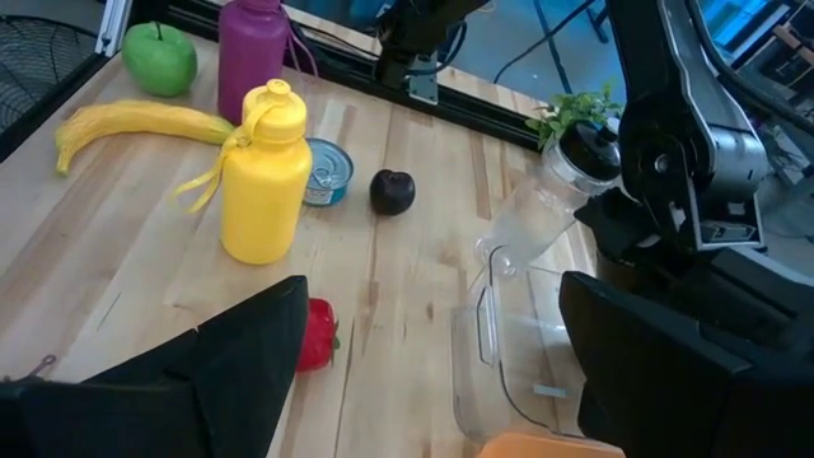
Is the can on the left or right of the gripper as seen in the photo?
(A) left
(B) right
(A) left
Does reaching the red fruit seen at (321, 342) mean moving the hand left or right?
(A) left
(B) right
(A) left
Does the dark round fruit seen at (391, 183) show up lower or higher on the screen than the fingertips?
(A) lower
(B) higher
(B) higher
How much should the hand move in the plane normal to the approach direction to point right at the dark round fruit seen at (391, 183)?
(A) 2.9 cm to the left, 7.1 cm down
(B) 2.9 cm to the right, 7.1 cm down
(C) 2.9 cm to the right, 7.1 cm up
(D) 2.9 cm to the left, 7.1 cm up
(A) 2.9 cm to the left, 7.1 cm down
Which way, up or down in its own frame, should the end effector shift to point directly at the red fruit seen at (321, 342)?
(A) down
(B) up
(A) down
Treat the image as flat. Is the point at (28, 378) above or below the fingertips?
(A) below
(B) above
(A) below
